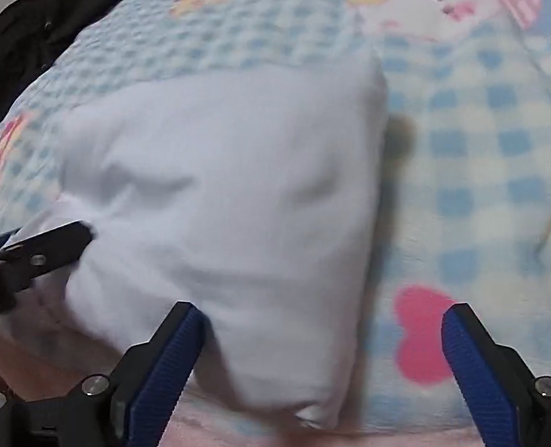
What distance separates the surface at (x=209, y=245) from the camera, in cm? -> 12.5 centimeters
Roughly how far is the surface at (x=467, y=248) from the surface at (x=189, y=31) in the actual scene, in cm? -> 31.1 centimeters
Between the surface at (x=66, y=373) and the surface at (x=479, y=77), how far is it, in cm? -> 26.9 centimeters
Estimate how far from the lens the surface at (x=524, y=344) is. [cm] -> 10.0 centimeters
Which is nearer in depth, the surface at (x=189, y=31) or the surface at (x=300, y=301)? -> The surface at (x=300, y=301)
Okay, the surface at (x=479, y=77) versus the surface at (x=467, y=248): which one's closer to the camera? -> The surface at (x=467, y=248)
